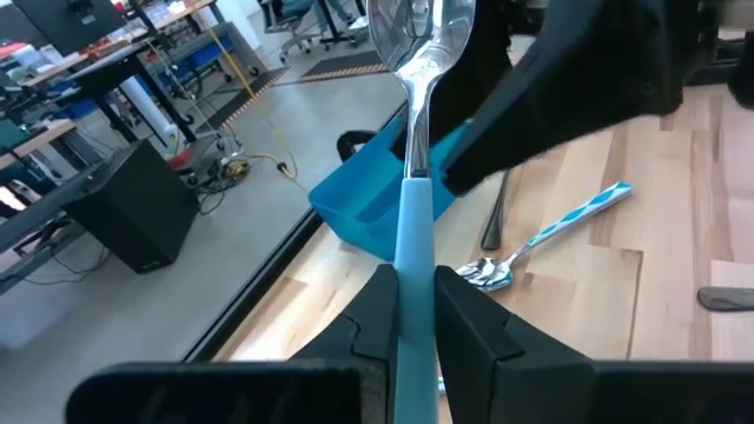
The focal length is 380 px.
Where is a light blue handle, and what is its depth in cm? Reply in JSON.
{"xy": [616, 193], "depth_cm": 36.3}
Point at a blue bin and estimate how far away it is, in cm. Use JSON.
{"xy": [355, 199], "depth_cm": 49.6}
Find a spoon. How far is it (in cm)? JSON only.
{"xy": [488, 272], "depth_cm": 34.4}
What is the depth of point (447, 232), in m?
0.420
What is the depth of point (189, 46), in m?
3.747
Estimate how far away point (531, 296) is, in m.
0.325
